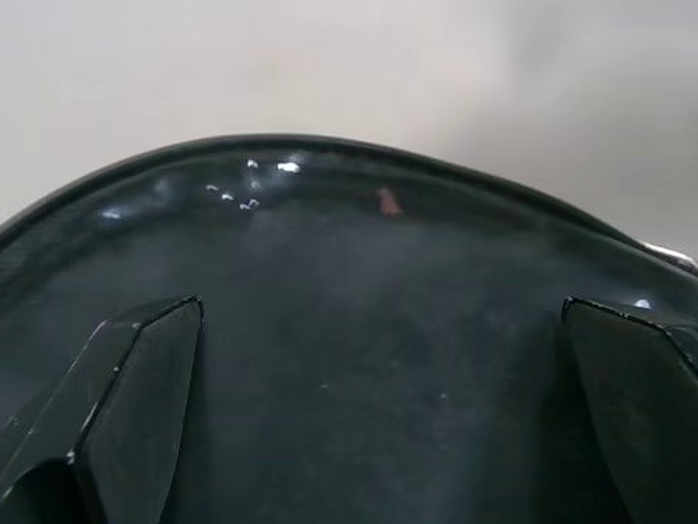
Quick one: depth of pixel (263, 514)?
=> I'd say 8.8 cm.
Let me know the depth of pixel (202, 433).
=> It's about 9.5 cm away.
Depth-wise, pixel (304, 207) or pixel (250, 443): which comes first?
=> Pixel (250, 443) is the nearer one.
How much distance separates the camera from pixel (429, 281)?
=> It's 11.2 cm away.
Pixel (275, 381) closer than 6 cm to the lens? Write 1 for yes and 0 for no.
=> 0
